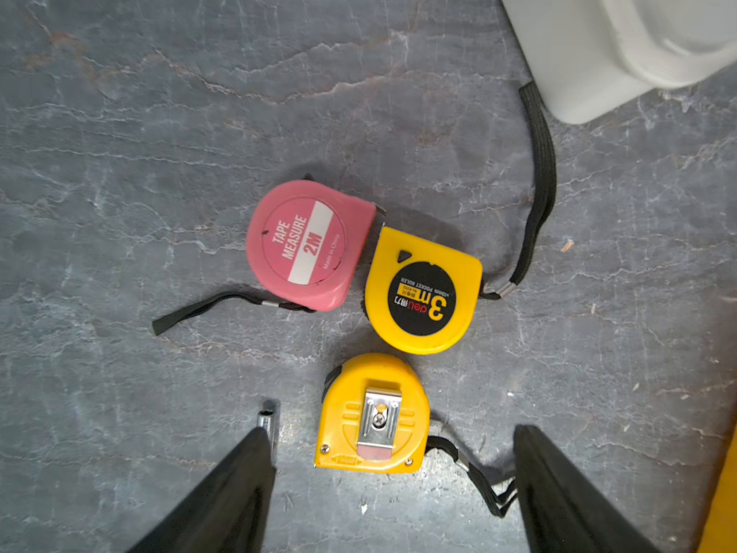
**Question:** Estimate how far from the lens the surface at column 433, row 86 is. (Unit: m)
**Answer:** 0.179 m

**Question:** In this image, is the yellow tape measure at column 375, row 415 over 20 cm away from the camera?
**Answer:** no

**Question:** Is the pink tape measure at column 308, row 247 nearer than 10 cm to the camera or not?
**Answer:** no

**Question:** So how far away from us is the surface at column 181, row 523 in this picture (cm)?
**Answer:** 6.7 cm

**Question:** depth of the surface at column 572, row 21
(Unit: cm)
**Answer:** 13.1 cm

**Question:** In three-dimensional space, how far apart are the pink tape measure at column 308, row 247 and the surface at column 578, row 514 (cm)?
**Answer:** 13.8 cm

